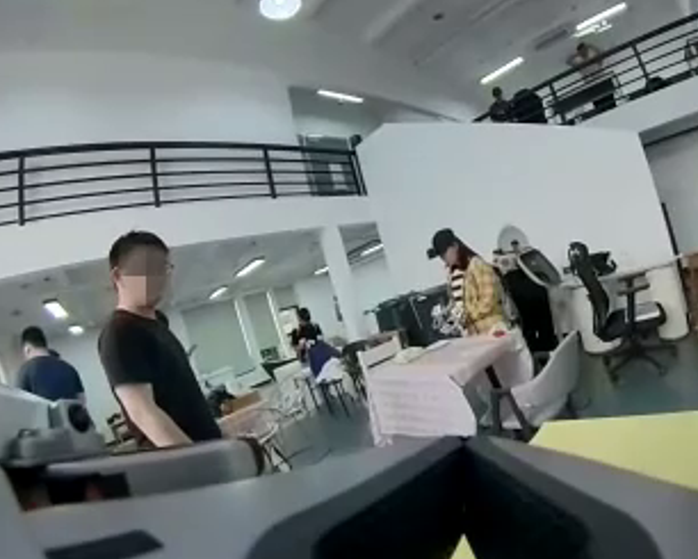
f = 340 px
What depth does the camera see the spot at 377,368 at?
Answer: Roughly 2.30m from the viewpoint.
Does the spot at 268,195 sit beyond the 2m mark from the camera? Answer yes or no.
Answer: Yes
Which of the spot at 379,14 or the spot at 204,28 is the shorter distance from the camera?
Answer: The nearer one is the spot at 204,28.
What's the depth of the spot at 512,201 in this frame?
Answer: Maybe 3.62m.
